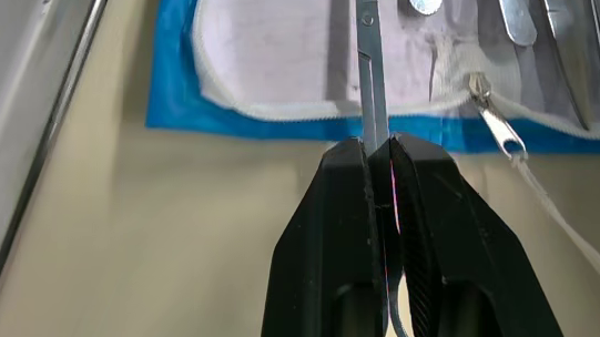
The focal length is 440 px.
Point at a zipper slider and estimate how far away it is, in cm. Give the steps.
Pixel: (480, 88)
Opposite edges: (470, 73), (515, 152)
Apparent size = sqrt((515 - 470)**2 + (152 - 73)**2) = 91 px
Actual size ~ 2.8 cm
Distance from the camera = focal length * actual size / apparent size = 440 * 2.8 / 91 = 13.5 cm
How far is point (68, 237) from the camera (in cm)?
12.7
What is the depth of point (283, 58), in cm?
13.3
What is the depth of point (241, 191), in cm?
13.3
